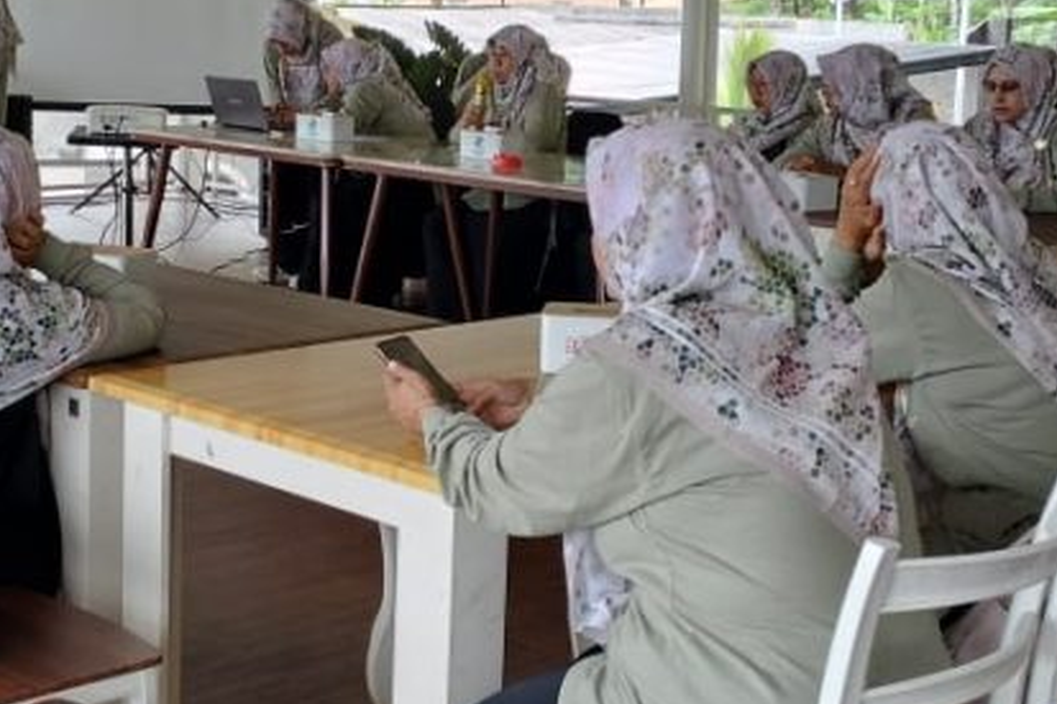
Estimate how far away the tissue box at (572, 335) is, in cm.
264.1
